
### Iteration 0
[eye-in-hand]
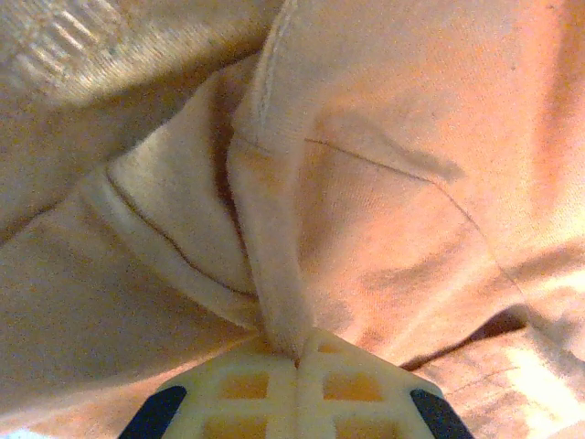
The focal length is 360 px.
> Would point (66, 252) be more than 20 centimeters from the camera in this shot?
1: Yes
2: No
2
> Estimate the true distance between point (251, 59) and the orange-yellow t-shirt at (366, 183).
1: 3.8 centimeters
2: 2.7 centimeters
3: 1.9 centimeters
1
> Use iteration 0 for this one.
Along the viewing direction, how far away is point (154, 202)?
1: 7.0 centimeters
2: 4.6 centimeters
1
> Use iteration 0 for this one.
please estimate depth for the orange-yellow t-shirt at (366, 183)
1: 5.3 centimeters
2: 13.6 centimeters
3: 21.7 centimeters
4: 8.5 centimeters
4

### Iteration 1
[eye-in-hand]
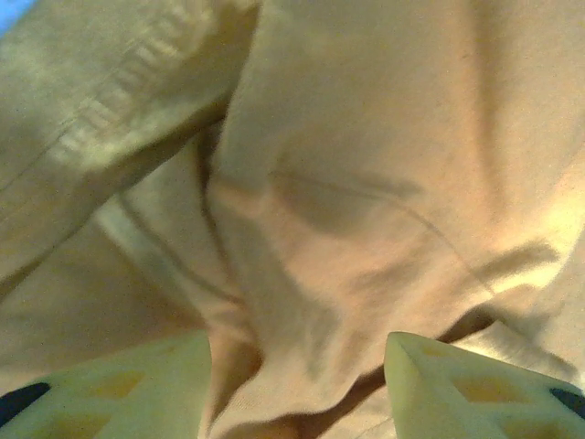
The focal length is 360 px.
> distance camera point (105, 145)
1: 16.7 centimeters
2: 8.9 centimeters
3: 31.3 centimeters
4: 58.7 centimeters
2
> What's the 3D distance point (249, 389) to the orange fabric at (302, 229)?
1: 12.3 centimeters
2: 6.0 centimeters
2
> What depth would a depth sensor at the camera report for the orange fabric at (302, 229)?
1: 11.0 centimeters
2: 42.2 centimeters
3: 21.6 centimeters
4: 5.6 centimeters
1
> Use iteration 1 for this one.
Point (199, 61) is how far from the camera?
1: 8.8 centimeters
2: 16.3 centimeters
1
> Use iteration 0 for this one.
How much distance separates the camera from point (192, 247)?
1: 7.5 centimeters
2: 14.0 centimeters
1
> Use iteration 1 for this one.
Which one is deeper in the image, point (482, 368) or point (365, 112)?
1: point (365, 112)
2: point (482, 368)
1
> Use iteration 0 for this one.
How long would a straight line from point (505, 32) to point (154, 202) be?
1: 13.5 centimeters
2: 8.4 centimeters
2
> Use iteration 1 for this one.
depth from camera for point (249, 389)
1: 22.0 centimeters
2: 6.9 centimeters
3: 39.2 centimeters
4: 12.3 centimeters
4
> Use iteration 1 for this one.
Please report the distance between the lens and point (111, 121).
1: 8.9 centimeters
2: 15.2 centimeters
1
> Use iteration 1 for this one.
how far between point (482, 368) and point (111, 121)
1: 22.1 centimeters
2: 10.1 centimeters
2
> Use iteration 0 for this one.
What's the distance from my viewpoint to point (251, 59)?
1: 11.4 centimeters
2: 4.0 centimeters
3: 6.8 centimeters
3
